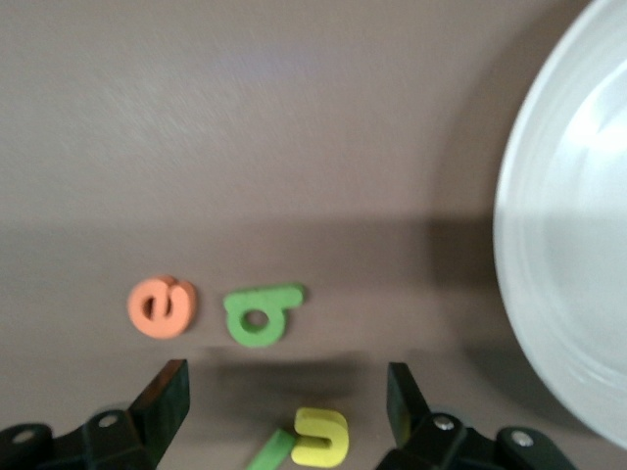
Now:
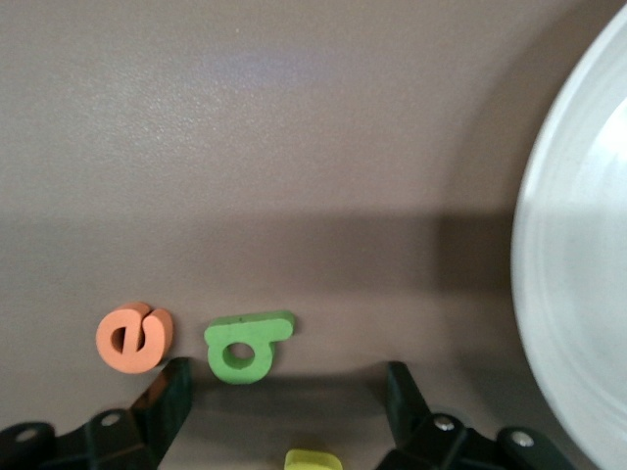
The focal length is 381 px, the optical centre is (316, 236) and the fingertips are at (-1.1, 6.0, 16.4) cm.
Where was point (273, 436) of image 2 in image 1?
[285, 397]
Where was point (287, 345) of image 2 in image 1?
[297, 312]
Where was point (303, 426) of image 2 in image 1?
[311, 388]
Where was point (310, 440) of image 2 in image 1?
[318, 398]
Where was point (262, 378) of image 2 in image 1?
[276, 341]
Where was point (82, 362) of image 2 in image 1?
[115, 331]
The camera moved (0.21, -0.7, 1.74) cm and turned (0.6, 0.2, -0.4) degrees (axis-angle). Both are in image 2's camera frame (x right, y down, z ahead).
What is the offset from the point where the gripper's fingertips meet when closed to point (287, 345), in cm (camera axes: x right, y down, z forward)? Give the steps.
In image 1: (297, 312)
Lens distortion: small
With the camera's turn undone = (297, 312) rotated by (-0.6, -0.2, 0.4) degrees = (295, 316)
Disparity in y = 316 - 345 = -29 px
Pixels from centre = 316 - 236 = 80 px
Depth = (focal length × move down - pixels from centre × move ahead) / disparity = (381 × (-0.7) - 80 × 1.74) / (-29) = (-266.7 - 139.2) / (-29) = -405.9 / (-29) = 14.0 cm
Right of the camera = (x - centre x) × depth / focal length = (287 - 316) × 14.0 / 381 = -1.1 cm
Down from the camera = (y - centre y) × depth / focal length = (345 - 236) × 14.0 / 381 = 4.0 cm
From the fingertips = (right, down, depth) - fingertips = (-1.1, 4.0, 14.0) - (-1.1, 6.0, 16.4) = (0.0, -2.0, -2.4) cm
Between the fingers? no
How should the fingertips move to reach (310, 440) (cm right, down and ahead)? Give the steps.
In image 1: (318, 398)
Lens distortion: small
With the camera's turn undone = (318, 398) rotated by (-0.6, -0.2, 0.4) degrees = (316, 403)
Disparity in y = 403 - 440 = -37 px
Pixels from centre = 403 - 236 = 167 px
Depth = (focal length × move down - pixels from centre × move ahead) / disparity = (381 × (-0.7) - 167 × 1.74) / (-37) = (-266.7 - 290.58) / (-37) = -557.28 / (-37) = 15.1 cm
Right of the camera = (x - centre x) × depth / focal length = (310 - 316) × 15.1 / 381 = -0.2 cm
Down from the camera = (y - centre y) × depth / focal length = (440 - 236) × 15.1 / 381 = 8.1 cm
From the fingertips = (right, down, depth) - fingertips = (-0.2, 8.1, 15.1) - (-1.1, 6.0, 16.4) = (0.9, 2.1, -1.3) cm
Between the fingers? no
